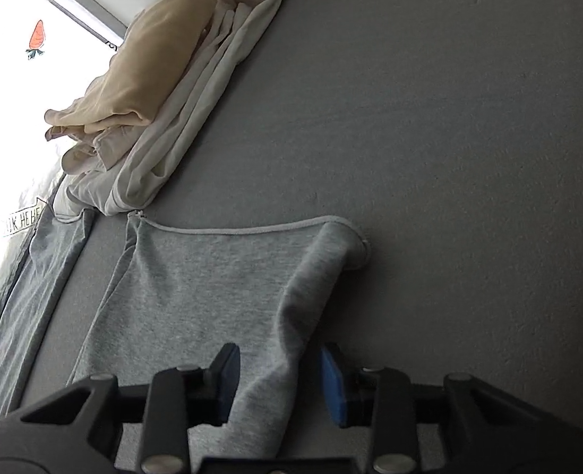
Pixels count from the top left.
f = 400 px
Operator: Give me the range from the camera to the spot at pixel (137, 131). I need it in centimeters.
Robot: 38.7
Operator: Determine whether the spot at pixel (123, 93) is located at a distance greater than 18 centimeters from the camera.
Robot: yes
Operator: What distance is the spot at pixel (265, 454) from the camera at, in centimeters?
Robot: 15.2
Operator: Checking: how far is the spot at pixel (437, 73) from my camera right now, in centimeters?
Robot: 21.0
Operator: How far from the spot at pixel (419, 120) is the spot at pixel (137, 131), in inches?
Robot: 11.8
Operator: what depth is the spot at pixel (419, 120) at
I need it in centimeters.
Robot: 20.2
